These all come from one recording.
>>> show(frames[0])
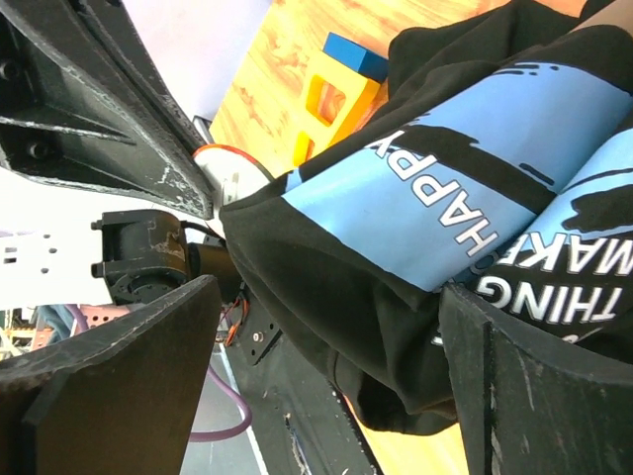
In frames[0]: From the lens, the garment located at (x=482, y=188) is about 5 in away.
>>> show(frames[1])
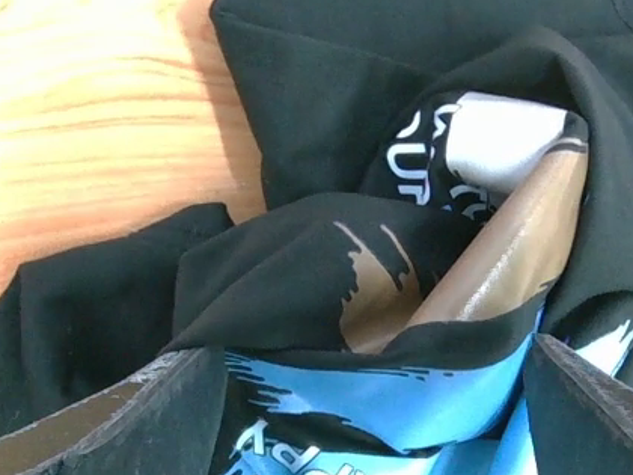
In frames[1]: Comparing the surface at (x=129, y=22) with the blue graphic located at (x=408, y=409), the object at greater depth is the surface at (x=129, y=22).
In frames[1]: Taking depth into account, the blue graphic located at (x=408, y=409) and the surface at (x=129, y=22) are 5 in apart.
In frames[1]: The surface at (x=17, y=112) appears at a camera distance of 7 in.
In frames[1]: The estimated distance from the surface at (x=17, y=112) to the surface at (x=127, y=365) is 3 in.
